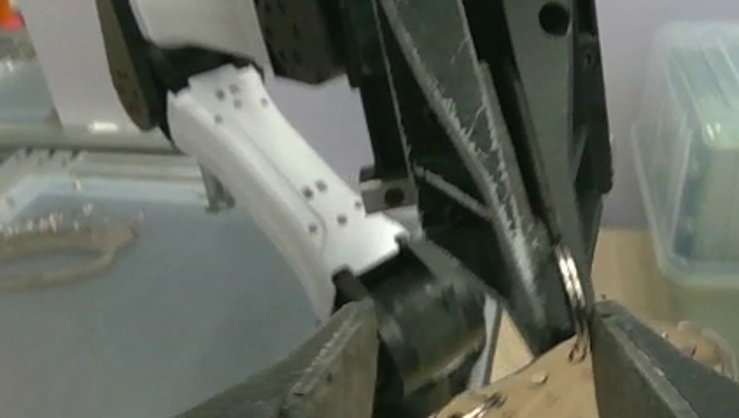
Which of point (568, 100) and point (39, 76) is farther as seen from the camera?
point (39, 76)

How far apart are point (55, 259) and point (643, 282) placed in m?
0.54

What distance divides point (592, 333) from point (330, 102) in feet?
2.06

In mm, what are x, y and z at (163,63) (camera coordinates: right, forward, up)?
(-134, 529, 98)

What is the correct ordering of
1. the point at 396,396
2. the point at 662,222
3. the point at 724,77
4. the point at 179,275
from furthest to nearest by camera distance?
the point at 179,275 → the point at 662,222 → the point at 724,77 → the point at 396,396

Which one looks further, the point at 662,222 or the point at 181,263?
the point at 181,263

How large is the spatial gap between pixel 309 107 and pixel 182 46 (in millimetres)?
246

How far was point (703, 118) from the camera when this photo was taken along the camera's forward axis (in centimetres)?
44.5

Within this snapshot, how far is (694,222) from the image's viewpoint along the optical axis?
1.526 feet

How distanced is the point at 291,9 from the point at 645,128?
13.87 inches

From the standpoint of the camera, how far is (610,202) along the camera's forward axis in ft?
2.33

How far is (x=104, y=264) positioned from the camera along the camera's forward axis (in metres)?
0.74

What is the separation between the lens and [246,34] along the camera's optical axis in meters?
0.40

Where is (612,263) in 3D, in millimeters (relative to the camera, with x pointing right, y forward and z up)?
(217, 662, -49)

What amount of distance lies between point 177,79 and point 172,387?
23.2cm

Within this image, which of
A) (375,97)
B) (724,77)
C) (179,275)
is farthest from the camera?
(179,275)

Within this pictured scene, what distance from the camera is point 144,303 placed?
69.3 centimetres

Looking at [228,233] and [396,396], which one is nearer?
[396,396]

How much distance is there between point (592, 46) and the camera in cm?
20.8

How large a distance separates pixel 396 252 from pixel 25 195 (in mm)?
556

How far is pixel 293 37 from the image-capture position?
34.2 cm

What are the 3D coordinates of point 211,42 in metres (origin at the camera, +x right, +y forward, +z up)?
(-0.090, 0.457, 0.097)

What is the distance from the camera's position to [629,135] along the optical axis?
67.6 cm
